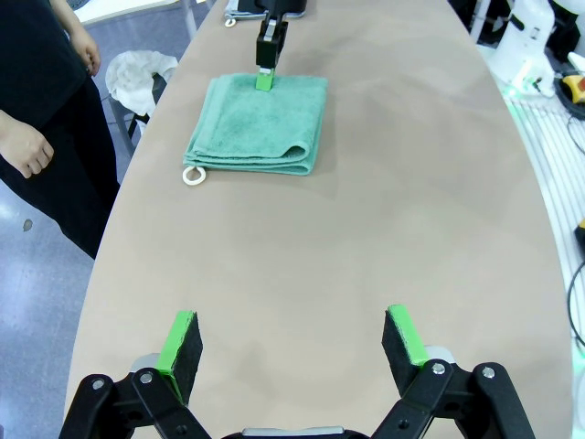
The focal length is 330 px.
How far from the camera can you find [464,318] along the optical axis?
317 mm

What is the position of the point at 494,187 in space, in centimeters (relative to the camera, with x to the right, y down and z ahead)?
(27.7, -5.4, 39.3)

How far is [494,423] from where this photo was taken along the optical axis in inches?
2.63

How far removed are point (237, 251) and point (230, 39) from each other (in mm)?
449

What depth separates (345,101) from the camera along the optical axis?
0.471 meters

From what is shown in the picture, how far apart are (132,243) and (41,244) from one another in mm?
1513

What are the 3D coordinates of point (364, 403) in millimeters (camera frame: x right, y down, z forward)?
(71, 172, 285)

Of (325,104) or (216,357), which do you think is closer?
(216,357)

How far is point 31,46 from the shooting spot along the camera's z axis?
1.397 feet

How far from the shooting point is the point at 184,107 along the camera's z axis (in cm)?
48.4

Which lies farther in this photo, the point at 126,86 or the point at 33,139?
the point at 126,86

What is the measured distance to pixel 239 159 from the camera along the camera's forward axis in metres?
0.410

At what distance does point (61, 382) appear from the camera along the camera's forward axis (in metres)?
1.085

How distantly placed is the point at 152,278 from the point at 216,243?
85mm

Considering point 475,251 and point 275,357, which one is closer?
point 275,357

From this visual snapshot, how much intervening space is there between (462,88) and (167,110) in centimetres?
49.7

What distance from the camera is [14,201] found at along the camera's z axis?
1.540 meters
